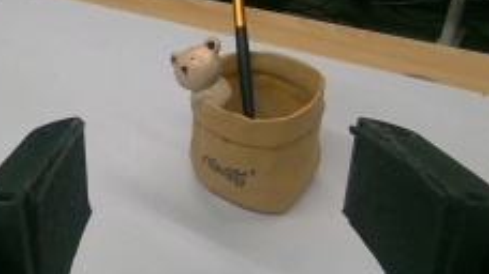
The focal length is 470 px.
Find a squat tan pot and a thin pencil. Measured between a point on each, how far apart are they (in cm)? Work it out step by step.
Squat tan pot: pixel (256, 155), depth ~ 26.2 cm
Thin pencil: pixel (243, 56), depth ~ 29.1 cm
Difference in the image plane ~ 6.1 cm
Depth difference = 29.1 - 26.2 = 2.9 cm
Total distance = sqrt(difference in the image plane**2 + depth difference**2) = sqrt(6.1**2 + 2.9**2) = 6.8 cm
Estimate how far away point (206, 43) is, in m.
0.261
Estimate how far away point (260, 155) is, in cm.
26.1
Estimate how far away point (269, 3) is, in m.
1.867
